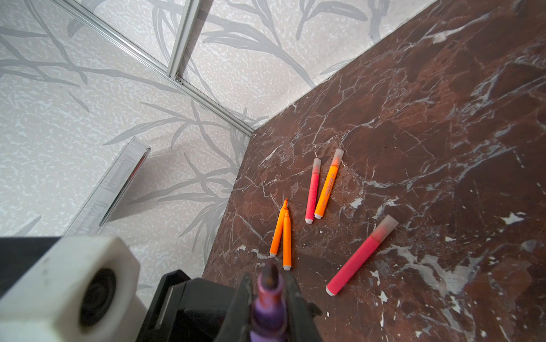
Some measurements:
1. How far are the tips of the gripper jaws from the red-pink pen located at 389,223?
0.225m.
2. Between the purple pen located at 268,314 and the orange pen located at 277,234, which sits closer to the tool tip?
The purple pen.
